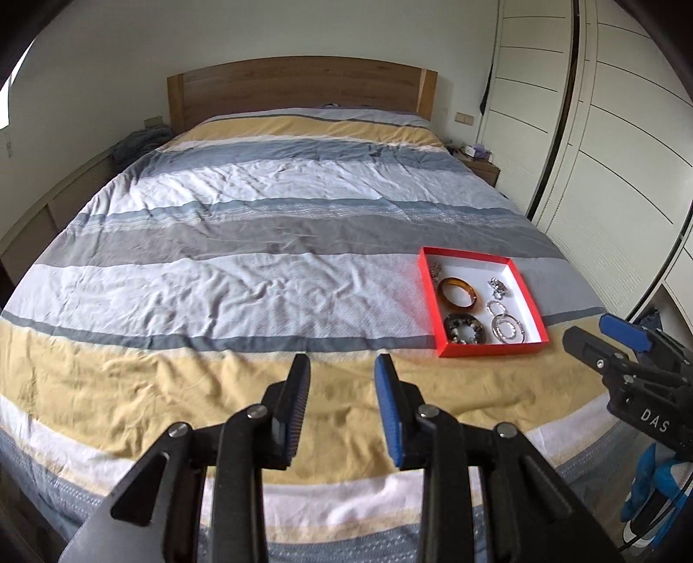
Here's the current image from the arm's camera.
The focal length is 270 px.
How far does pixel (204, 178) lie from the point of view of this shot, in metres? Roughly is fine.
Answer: Around 0.75 metres.
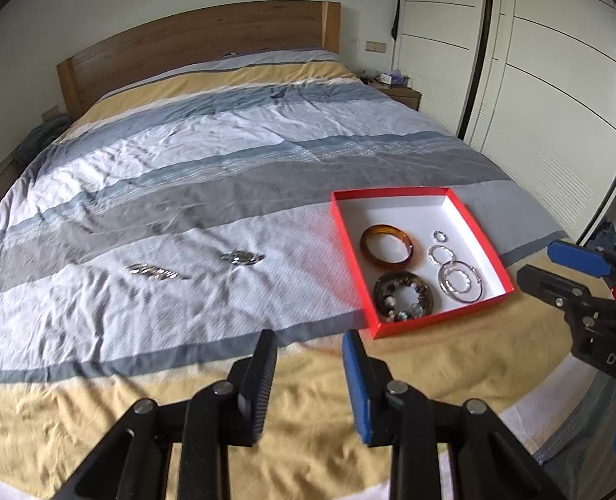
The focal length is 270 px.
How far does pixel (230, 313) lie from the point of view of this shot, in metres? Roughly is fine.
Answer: Around 0.29 metres.
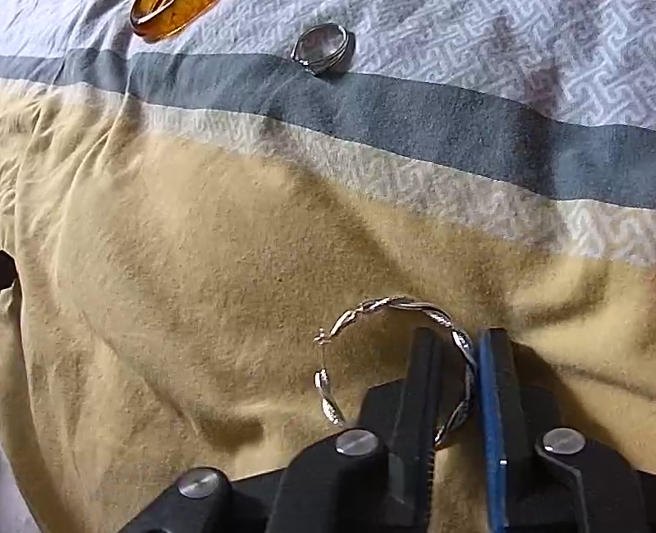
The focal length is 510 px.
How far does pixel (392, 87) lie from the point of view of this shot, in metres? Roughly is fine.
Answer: Around 0.14 metres.
